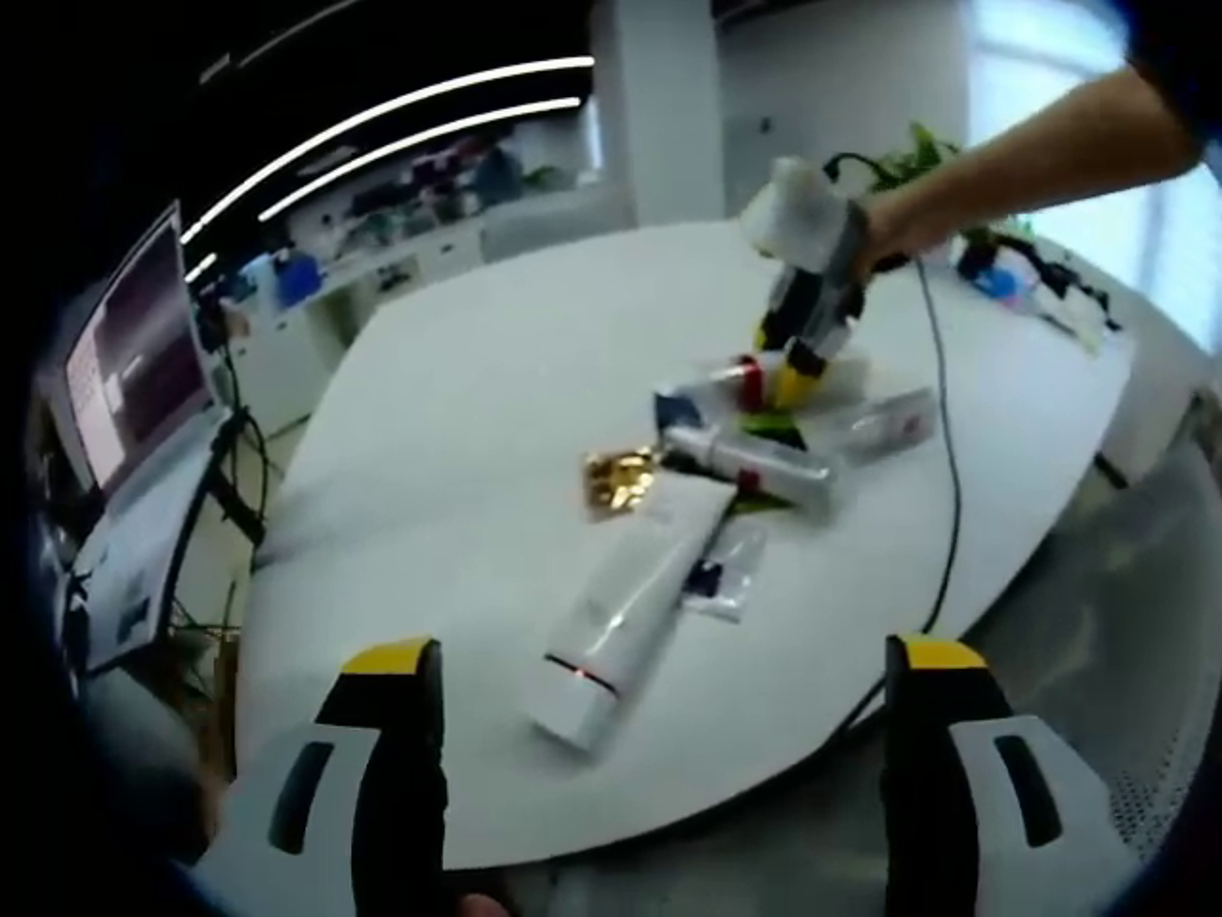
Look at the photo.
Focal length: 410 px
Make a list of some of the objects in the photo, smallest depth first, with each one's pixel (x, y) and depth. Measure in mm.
- white squeeze tube: [602, 648]; 183 mm
- clear plastic package: [718, 587]; 232 mm
- white cylindrical bottle: [810, 482]; 245 mm
- clear plastic package: [879, 428]; 287 mm
- gold foil packet: [615, 482]; 301 mm
- white squeeze tube: [749, 383]; 334 mm
- blue object: [669, 409]; 356 mm
- blue object: [497, 178]; 3026 mm
- green potted plant: [545, 178]; 3173 mm

